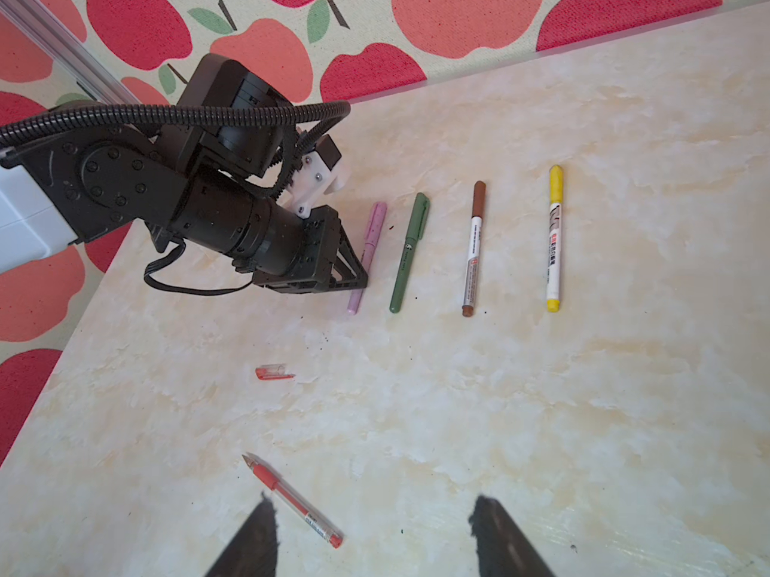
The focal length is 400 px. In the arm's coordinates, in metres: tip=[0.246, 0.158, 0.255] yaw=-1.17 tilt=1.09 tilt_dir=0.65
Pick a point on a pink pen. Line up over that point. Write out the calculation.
Pink pen: at (378, 208)
Going straight down, the gripper lands at: (521, 547)
Error right in the picture ≈ -0.097 m
Error up in the picture ≈ 0.327 m
Picture right, in the arm's axes = (cos(yaw), sin(yaw)) = (cos(-1.17), sin(-1.17)) = (0.390, -0.921)
Picture up, in the arm's axes = (-sin(yaw), cos(yaw)) = (0.921, 0.390)
Move = error right × picture right + error up × picture up = -0.097 × (0.390, -0.921) + 0.327 × (0.921, 0.390) = (0.263, 0.217) m
New position = tip + move = (0.246, 0.158) + (0.263, 0.217) = (0.509, 0.375) m
Distance to move = √(0.263² + 0.217²) = 0.341 m
Lined up to begin with (within 0.02 m)? 0.341 ≥ 0.02, so no
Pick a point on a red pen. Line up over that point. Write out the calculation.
Red pen: at (263, 472)
Going straight down, the gripper lands at: (521, 547)
Error right in the picture ≈ -0.229 m
Error up in the picture ≈ 0.064 m
Picture right, in the arm's axes = (cos(yaw), sin(yaw)) = (cos(-1.17), sin(-1.17)) = (0.390, -0.921)
Picture up, in the arm's axes = (-sin(yaw), cos(yaw)) = (0.921, 0.390)
Move = error right × picture right + error up × picture up = -0.229 × (0.390, -0.921) + 0.064 × (0.921, 0.390) = (-0.030, 0.236) m
New position = tip + move = (0.246, 0.158) + (-0.030, 0.236) = (0.216, 0.394) m
Distance to move = √((-0.030)² + 0.236²) = 0.238 m
Lined up to begin with (within 0.02 m)? 0.238 ≥ 0.02, so no
